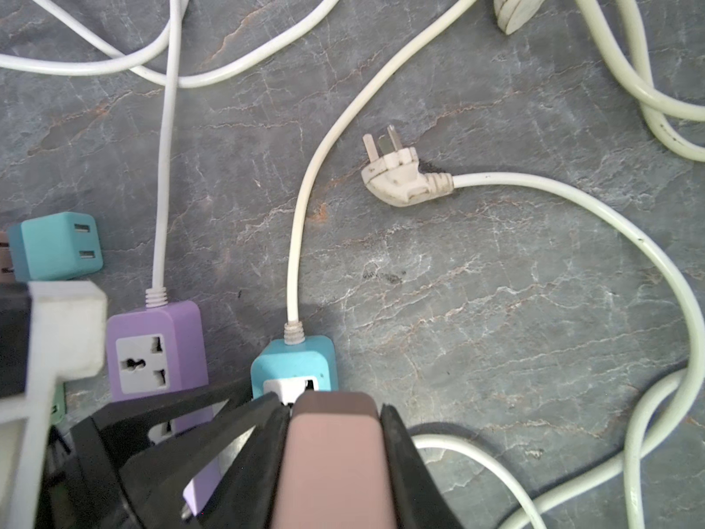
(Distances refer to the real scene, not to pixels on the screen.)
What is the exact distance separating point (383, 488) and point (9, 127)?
346mm

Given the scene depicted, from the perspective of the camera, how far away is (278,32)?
20.1 centimetres

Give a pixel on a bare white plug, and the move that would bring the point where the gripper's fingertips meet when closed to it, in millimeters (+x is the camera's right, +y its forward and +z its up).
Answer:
(401, 176), offset (36, 79, 95)

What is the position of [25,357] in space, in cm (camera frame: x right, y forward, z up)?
(-10.2, 8.6, -2.7)

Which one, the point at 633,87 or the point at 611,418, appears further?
the point at 611,418

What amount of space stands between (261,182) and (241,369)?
0.126m

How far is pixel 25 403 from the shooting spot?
0.289 feet

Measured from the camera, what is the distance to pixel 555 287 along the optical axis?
0.201 m

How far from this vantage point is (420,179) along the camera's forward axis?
180 millimetres

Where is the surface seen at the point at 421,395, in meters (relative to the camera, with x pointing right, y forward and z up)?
(0.045, 0.207, -0.082)

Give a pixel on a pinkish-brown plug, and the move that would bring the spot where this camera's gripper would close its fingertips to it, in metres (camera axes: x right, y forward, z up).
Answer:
[334, 457], offset (0.004, -0.023, 0.004)

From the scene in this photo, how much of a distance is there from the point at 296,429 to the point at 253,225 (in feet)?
0.506

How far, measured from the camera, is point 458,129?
199mm

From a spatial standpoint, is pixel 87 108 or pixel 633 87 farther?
pixel 87 108

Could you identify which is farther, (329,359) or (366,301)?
(366,301)

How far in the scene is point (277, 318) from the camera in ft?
0.684

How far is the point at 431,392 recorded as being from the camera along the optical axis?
207 millimetres

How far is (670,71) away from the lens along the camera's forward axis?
0.636ft

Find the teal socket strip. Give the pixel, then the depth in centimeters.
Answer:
[293, 357], 17.8 centimeters

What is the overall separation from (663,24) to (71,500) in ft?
1.255
